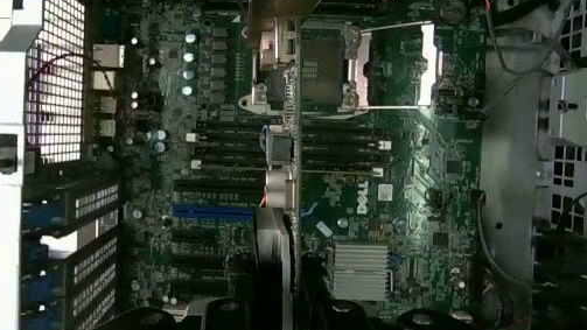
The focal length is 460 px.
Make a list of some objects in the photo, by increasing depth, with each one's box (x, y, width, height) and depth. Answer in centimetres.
1. black cable: [478, 2, 95, 113]; 35.3 cm
2. silver heatsink: [333, 243, 56, 58]; 36.0 cm

